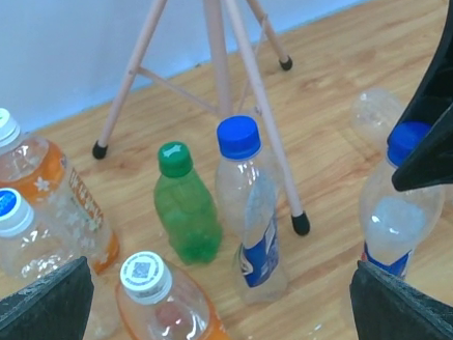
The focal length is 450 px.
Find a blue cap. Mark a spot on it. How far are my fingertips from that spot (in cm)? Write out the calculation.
Where the fingertips would meet: at (221, 269), depth ≈ 14.9 cm
Blue cap: at (237, 129), depth ≈ 31.7 cm
Ahead = object depth - fingertip depth = 31.7 - 14.9 = 16.8 cm
Right of the fingertips ≈ 1.0 cm
Down from the fingertips ≈ -7.9 cm
Distance = √(ahead² + right² + down²) = √(16.8² + 1.0² + (-7.9)²) = 18.6 cm
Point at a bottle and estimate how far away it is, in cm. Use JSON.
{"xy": [170, 318], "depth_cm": 30.8}
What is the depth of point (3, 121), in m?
0.36
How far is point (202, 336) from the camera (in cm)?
31.2
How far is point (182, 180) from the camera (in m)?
0.42
